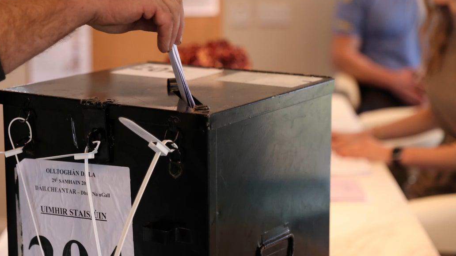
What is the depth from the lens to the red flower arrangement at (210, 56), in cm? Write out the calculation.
Opposite edges: (178, 51), (248, 55)
Real size parallel to the image plane ~ 21.5 cm
Size in the image = sqrt((248 - 178)**2 + (55 - 51)**2) = 70 px
Focal length ~ 1430 px
Distance = focal length * real size / size in the image = 1430 * 21.5 / 70 = 439.2 cm
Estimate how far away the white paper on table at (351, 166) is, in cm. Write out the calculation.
Opposite edges: (330, 164), (371, 166)
Real size parallel to the image plane ~ 12.1 cm
Size in the image = sqrt((371 - 330)**2 + (166 - 164)**2) = 41 px
Distance = focal length * real size / size in the image = 1430 * 12.1 / 41 = 422.0 cm
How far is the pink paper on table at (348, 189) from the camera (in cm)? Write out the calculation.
Opposite edges: (330, 190), (364, 190)
Real size parallel to the image plane ~ 8.7 cm
Size in the image = 364 - 330 = 34 px
Distance = focal length * real size / size in the image = 1430 * 8.7 / 34 = 365.9 cm
